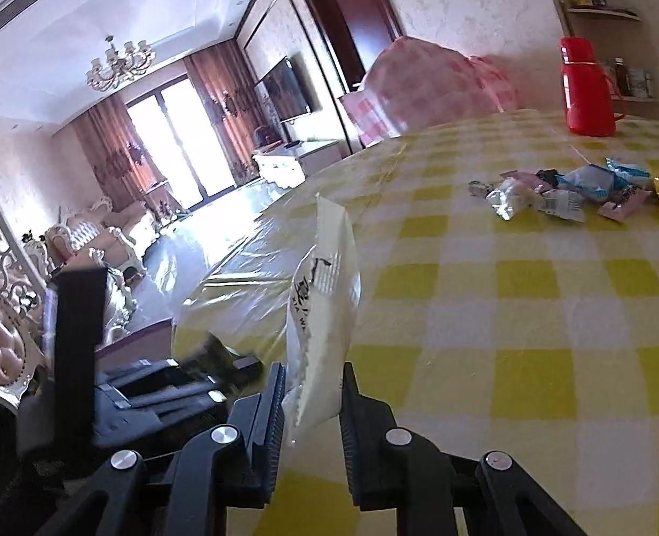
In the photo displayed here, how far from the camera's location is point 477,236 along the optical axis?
1.095ft

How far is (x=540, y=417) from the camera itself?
14.9 centimetres

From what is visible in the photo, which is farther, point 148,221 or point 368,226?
point 148,221

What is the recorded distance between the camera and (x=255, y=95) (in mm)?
4814

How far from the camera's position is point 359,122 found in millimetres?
1304

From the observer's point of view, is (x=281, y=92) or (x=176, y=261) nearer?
(x=176, y=261)

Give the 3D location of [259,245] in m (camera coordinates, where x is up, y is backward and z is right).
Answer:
(0.036, -0.507, -0.109)

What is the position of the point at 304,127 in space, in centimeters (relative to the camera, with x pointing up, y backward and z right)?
(174.5, -380.4, -29.0)

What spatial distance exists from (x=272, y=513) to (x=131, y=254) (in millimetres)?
3745

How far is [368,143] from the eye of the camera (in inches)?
52.78

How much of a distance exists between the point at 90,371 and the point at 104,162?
5795 millimetres

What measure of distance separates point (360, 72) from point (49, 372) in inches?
111.05

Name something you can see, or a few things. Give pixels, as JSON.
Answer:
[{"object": "glossy floor", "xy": [224, 237]}, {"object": "tall windows", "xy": [174, 135]}]

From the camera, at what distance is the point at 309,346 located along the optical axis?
0.10 metres

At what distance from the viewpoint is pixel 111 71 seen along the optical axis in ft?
8.75

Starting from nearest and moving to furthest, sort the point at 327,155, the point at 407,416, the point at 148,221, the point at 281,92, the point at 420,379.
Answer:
the point at 407,416 < the point at 420,379 < the point at 327,155 < the point at 281,92 < the point at 148,221

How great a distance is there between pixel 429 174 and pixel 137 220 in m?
4.49

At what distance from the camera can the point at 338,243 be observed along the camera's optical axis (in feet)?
0.38
